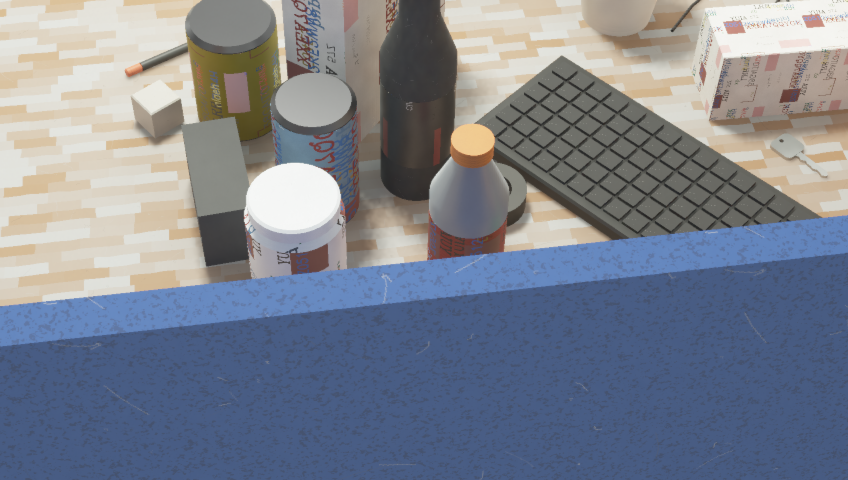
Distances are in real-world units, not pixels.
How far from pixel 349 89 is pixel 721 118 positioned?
1.155 ft

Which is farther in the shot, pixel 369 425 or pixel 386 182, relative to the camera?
pixel 386 182

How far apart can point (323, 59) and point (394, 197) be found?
0.427 feet

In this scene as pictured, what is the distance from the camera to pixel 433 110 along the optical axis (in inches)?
43.90

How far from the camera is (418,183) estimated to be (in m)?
1.177

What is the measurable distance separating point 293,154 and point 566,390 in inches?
19.41

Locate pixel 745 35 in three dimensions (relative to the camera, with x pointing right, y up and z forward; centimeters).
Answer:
(27.1, 17.3, 121.7)

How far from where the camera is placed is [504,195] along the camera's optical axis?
3.362ft

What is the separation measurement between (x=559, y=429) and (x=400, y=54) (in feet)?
1.536

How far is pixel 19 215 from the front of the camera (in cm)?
117.6

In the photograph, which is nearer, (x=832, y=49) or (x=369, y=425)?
(x=369, y=425)

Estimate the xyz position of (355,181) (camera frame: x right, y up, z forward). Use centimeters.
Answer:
(-5.5, 4.7, 115.0)

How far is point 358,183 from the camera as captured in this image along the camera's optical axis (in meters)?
1.164

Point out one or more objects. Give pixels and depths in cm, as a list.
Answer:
- block (218, 188): 111.7 cm
- can (234, 62): 115.7 cm

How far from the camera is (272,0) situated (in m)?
1.348

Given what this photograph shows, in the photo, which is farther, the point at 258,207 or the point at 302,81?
the point at 302,81

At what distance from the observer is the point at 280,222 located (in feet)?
3.356

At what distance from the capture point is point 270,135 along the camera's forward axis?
4.062 ft
